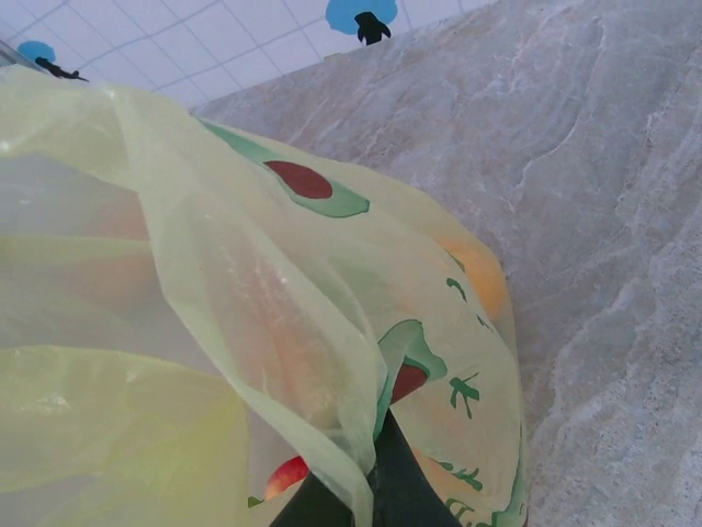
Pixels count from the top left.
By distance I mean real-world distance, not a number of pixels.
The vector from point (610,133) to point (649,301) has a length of 13 cm.
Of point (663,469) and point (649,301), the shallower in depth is point (663,469).
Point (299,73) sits 55 cm from the camera.
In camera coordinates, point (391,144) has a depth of 40 cm.
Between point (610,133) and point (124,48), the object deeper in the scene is point (124,48).
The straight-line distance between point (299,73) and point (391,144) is 23 cm.
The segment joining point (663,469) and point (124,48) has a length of 76 cm.
